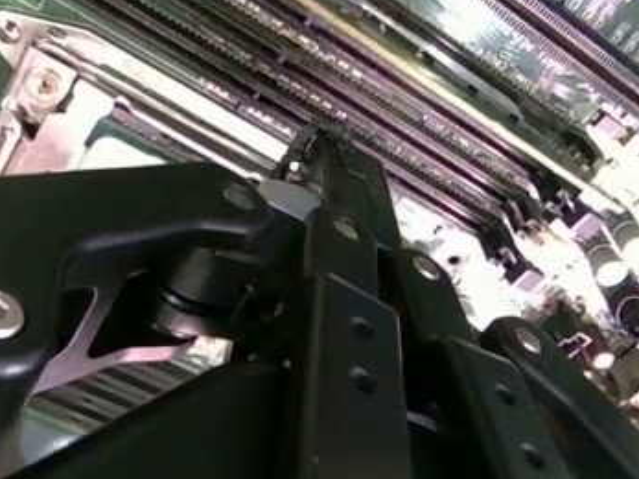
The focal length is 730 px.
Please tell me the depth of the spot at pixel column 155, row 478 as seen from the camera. About 0.069 m from the camera.
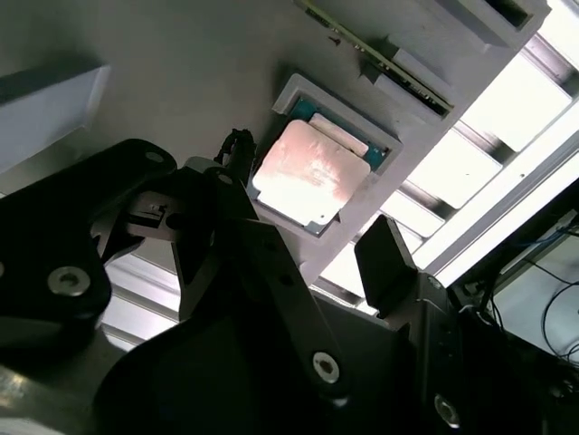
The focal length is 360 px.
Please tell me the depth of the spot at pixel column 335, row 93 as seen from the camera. About 0.155 m from the camera.
